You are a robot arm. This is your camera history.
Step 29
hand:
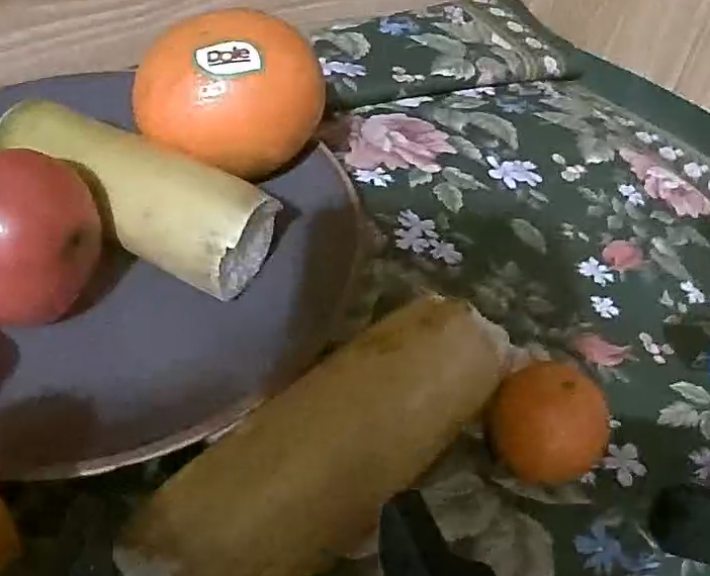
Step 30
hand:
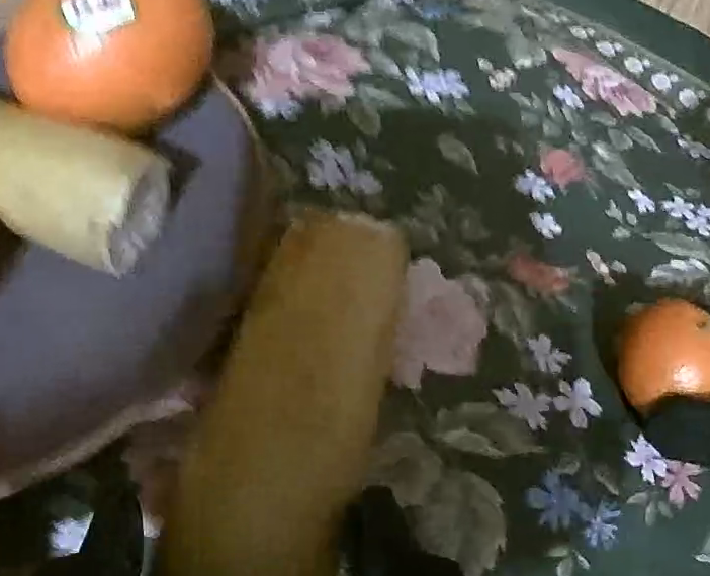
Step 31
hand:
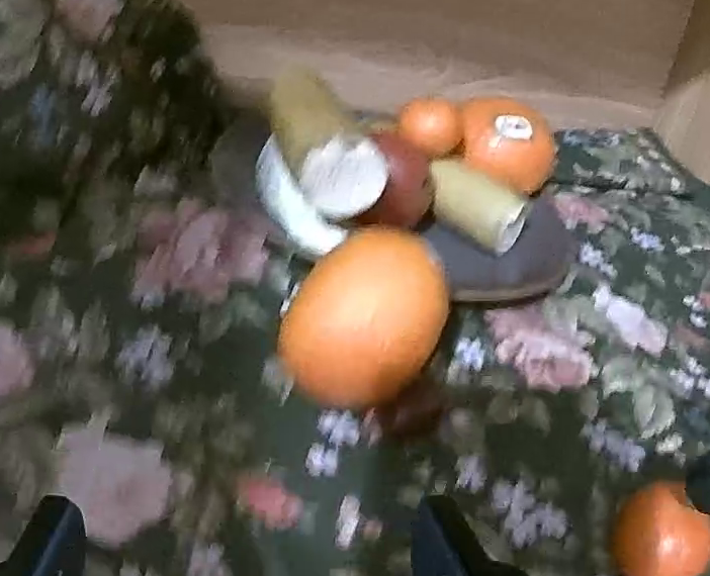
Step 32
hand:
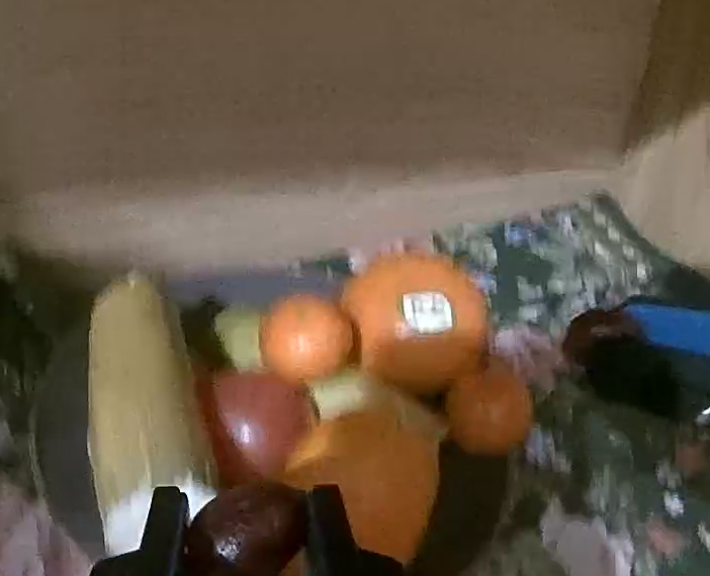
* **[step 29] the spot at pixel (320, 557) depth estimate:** 0.121 m
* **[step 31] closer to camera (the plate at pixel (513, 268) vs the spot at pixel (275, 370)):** The spot at pixel (275, 370)
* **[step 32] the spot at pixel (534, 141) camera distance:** 0.418 m
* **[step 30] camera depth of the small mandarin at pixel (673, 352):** 0.140 m
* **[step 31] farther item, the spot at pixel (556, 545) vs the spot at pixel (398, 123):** The spot at pixel (398, 123)
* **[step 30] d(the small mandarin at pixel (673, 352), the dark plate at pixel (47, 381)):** 0.155 m
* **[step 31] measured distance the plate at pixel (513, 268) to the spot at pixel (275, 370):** 0.141 m
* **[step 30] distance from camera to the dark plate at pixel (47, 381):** 0.138 m
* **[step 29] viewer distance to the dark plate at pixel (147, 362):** 0.162 m
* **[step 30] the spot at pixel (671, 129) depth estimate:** 0.272 m
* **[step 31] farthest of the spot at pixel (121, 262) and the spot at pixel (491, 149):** The spot at pixel (491, 149)
